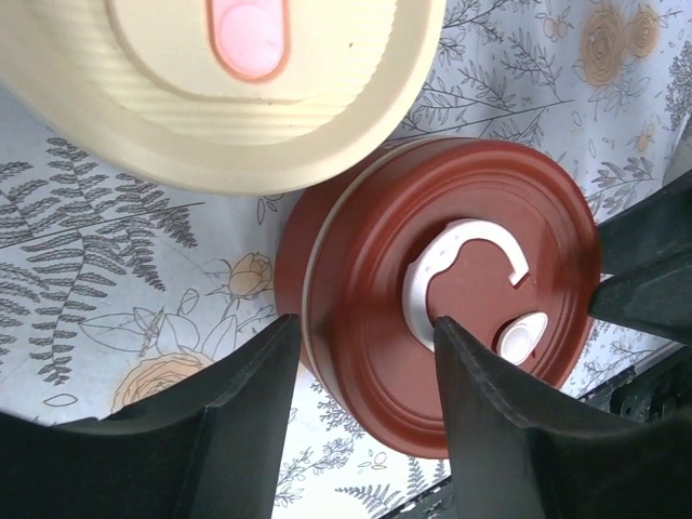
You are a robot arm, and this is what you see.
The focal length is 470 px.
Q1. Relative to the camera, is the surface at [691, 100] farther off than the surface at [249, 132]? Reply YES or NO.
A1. YES

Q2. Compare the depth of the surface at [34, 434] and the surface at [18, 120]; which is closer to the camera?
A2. the surface at [34, 434]

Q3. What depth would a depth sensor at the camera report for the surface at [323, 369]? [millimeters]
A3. 149 mm

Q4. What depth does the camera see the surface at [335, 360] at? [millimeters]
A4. 142 mm

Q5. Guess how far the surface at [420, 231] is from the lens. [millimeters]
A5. 144 mm

